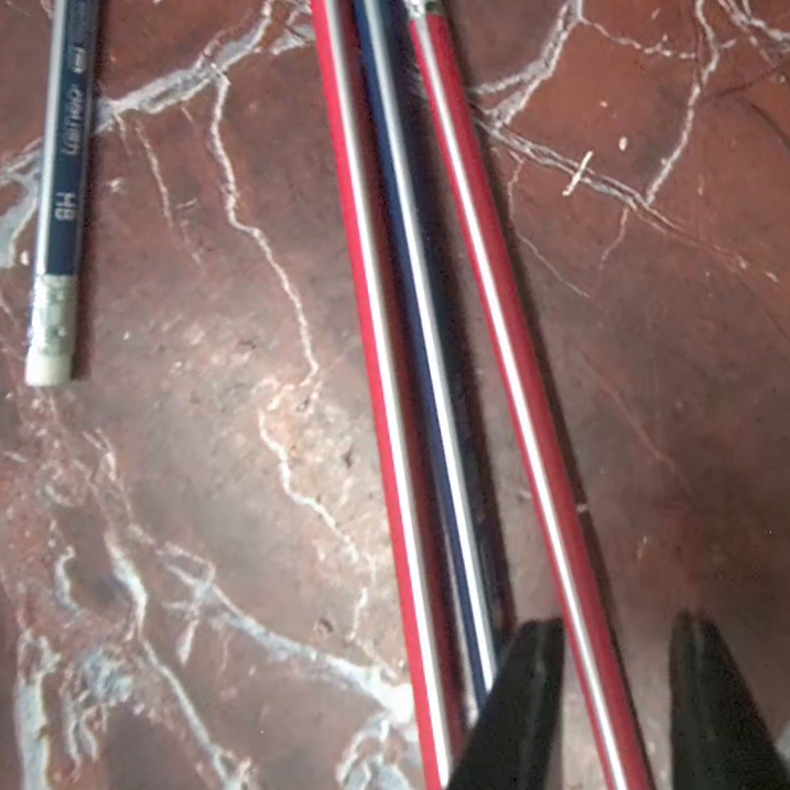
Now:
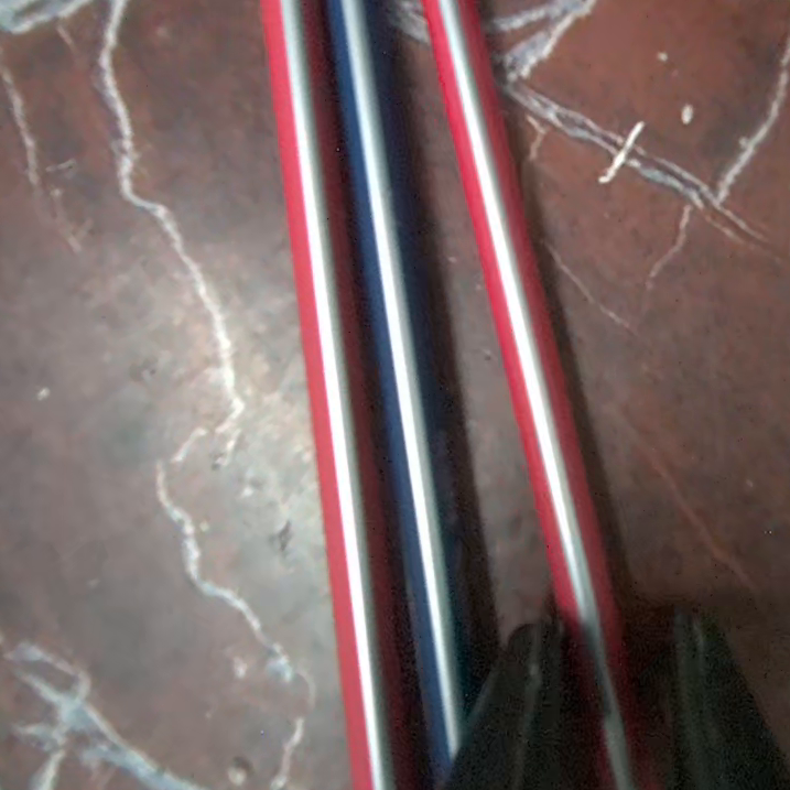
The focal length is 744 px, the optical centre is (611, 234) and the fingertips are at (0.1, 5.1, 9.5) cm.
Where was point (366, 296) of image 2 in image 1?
[402, 284]
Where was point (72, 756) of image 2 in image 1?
[204, 623]
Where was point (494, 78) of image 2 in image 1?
[482, 127]
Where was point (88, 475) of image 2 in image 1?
[211, 421]
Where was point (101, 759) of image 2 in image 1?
[225, 624]
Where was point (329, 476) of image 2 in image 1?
[381, 415]
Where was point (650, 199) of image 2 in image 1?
[599, 205]
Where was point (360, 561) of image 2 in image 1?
[404, 474]
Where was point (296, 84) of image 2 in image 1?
[349, 138]
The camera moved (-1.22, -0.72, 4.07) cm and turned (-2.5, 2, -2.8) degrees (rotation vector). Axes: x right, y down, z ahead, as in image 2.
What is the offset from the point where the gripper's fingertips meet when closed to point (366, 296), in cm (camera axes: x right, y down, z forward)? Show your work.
Same point in image 1: (402, 284)
Lens distortion: small
Without the rotation = (402, 284) rotated by (2.5, -2, 2.8) degrees = (373, 241)
Disparity in y = 241 - 296 = -55 px
Pixels from centre = 241 - 234 = 7 px
Depth = (focal length × move down - pixels from centre × move ahead) / disparity = (744 × (-0.72) - 7 × 4.07) / (-55) = (-535.68 - 28.49) / (-55) = -564.17 / (-55) = 10.3 cm
Right of the camera = (x - centre x) × depth / focal length = (366 - 611) × 10.3 / 744 = -3.4 cm
Down from the camera = (y - centre y) × depth / focal length = (296 - 234) × 10.3 / 744 = 0.9 cm
Offset = (right, down, depth) - fingertips = (-3.4, 0.9, 10.3) - (0.1, 5.1, 9.5) = (-3.5, -4.2, 0.8) cm
Would the fingertips close on that exact spot? no
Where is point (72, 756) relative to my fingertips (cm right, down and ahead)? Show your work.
Same point in image 1: (204, 623)
Lens distortion: small
Without the rotation = (204, 623) rotated by (2.5, -2, 2.8) degrees = (161, 569)
Disparity in y = 569 - 756 = -187 px
Pixels from centre = 569 - 234 = 335 px
Depth = (focal length × move down - pixels from centre × move ahead) / disparity = (744 × (-0.72) - 335 × 4.07) / (-187) = (-535.68 - 1363.45) / (-187) = -1899.13 / (-187) = 10.2 cm
Right of the camera ≈ -7.4 cm
Down from the camera ≈ 6.7 cm
Offset = (right, down, depth) - fingertips = (-7.4, 6.7, 10.2) - (0.1, 5.1, 9.5) = (-7.5, 1.6, 0.7) cm
Would the fingertips close on that exact spot? no
